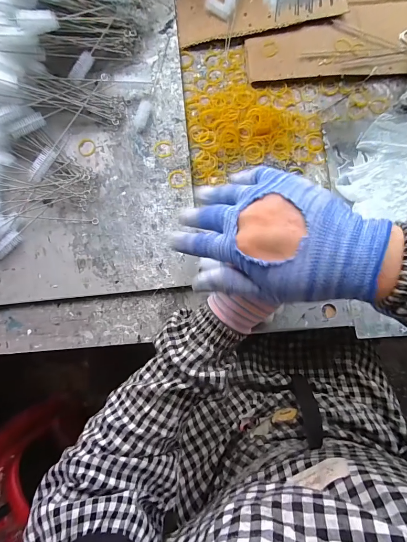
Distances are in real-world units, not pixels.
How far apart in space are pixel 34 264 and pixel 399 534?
0.495 meters

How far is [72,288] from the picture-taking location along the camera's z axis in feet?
1.496

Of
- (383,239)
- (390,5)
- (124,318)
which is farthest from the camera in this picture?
(390,5)

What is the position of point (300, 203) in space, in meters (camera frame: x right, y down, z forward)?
(0.072, -0.051, 0.229)

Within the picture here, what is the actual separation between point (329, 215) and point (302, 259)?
3.9 cm

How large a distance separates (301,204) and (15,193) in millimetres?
439

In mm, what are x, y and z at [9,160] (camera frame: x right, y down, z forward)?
(-300, -171, 475)

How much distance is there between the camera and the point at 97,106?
481 millimetres

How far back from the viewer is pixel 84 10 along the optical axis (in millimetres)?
457

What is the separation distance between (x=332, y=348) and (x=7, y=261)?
21.08 inches

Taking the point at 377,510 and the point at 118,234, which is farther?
the point at 118,234

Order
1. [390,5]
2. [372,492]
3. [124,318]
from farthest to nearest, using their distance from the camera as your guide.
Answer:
[390,5], [124,318], [372,492]

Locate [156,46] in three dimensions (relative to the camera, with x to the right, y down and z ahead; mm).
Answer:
(-79, -375, 515)

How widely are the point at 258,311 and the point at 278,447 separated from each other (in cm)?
22.7

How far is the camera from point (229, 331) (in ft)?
0.975

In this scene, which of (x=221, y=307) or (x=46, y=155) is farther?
(x=46, y=155)

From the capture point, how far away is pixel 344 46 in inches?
19.76

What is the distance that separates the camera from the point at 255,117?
486mm

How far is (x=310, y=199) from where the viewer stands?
0.756ft

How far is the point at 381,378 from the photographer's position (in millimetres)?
503

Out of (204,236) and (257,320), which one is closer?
(204,236)

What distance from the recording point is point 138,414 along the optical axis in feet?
0.976

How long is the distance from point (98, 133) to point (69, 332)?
31.6 centimetres
